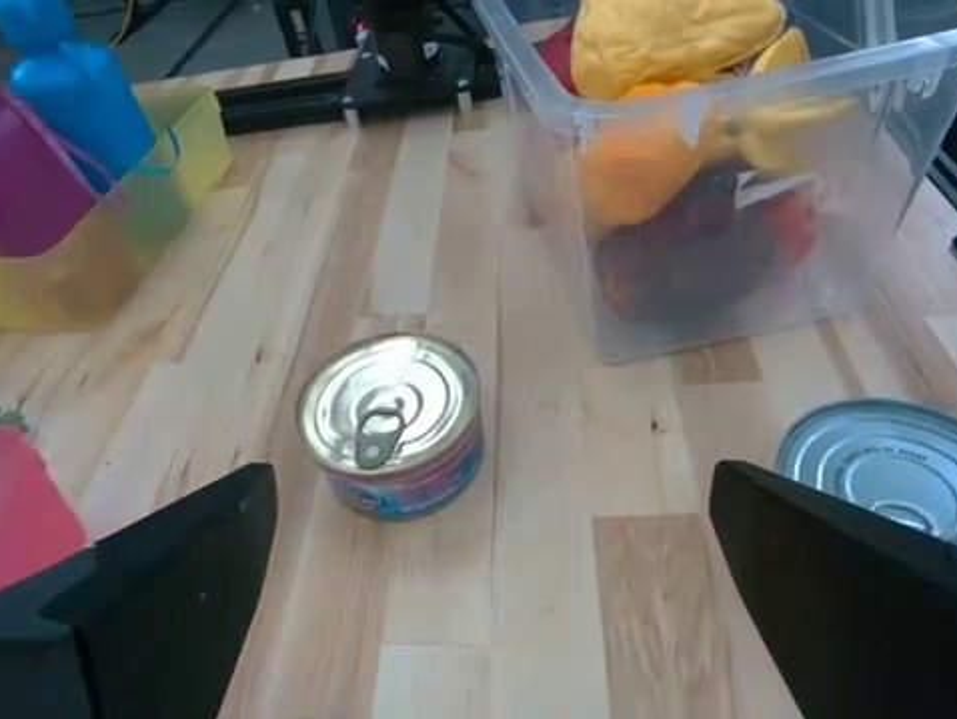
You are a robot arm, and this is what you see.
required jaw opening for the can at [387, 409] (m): 0.082
